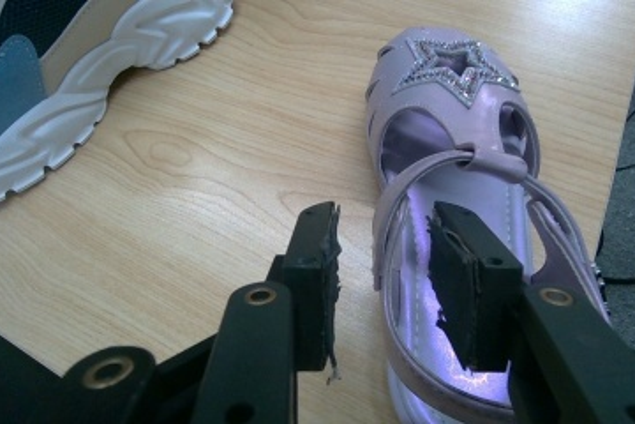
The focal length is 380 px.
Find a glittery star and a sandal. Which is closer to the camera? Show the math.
Glittery star: at (452, 64), depth ≈ 14.5 cm
Sandal: at (452, 135), depth ≈ 10.5 cm
Depths: 10.5 < 14.5
Closer: sandal
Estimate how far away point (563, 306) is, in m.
0.067
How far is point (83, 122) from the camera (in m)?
0.201
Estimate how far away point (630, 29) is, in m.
0.221
